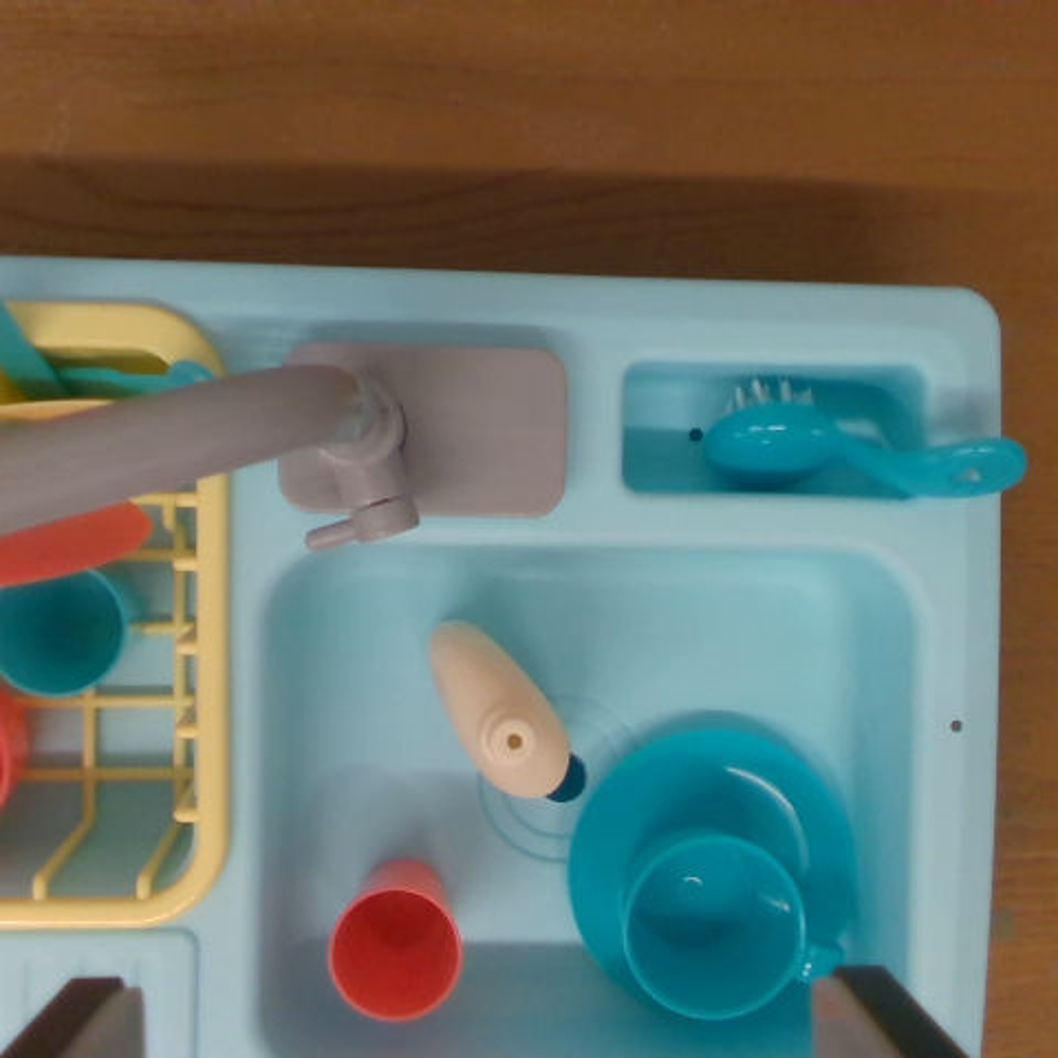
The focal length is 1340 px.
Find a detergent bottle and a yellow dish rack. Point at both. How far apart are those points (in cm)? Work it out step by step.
Detergent bottle: at (494, 710), depth ≈ 37.9 cm
Yellow dish rack: at (201, 662), depth ≈ 40.0 cm
Offset across the image ≈ 8.8 cm
Depth offset = 40.0 - 37.9 = 2.1 cm
Distance = √(offset across the image² + depth offset²) = √(8.8² + 2.1²) = 9.0 cm
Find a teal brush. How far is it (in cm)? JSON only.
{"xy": [829, 448], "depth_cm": 42.1}
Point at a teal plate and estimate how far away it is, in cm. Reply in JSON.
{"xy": [653, 799], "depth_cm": 45.3}
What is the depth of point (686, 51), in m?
0.505
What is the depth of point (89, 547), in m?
0.371
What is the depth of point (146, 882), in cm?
41.0
